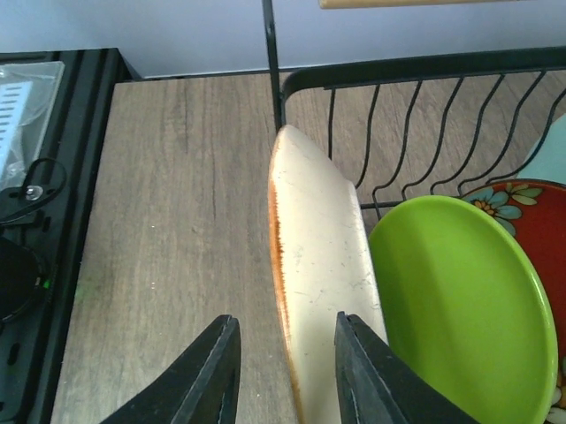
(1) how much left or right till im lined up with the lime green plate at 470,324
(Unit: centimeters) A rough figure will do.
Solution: right: 11
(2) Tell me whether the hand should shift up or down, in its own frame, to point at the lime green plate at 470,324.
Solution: down
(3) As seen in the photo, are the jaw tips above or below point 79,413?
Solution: above
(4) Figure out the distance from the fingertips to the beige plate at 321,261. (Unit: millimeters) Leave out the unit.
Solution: 26
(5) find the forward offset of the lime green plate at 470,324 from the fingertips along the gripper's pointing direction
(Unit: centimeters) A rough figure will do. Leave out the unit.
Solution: 8
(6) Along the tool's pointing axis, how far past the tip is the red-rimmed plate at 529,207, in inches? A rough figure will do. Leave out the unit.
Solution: 5
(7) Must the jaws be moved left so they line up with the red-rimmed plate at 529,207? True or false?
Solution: false
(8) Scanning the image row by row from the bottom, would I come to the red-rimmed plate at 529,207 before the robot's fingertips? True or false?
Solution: false
